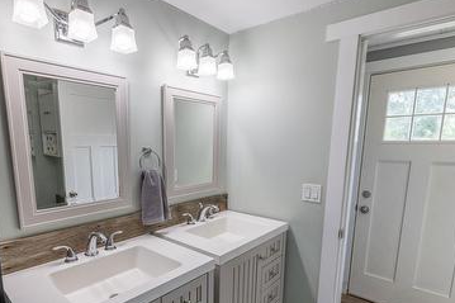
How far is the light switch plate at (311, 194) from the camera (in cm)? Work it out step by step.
Opposite edges: (301, 193), (321, 193)
True span ≈ 12.8 cm
Span in the image = 321 - 301 = 20 px
Focal length ≈ 270 px
Distance from the camera = focal length · true span / span in the image = 270 · 12.8 / 20 = 172.8 cm
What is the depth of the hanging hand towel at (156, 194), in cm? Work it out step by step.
Opposite edges: (152, 169), (155, 225)
True span ≈ 32.5 cm
Span in the image = √((155 - 152)² + (225 - 169)²) = 56 px
Distance from the camera = focal length · true span / span in the image = 270 · 32.5 / 56 = 156.7 cm
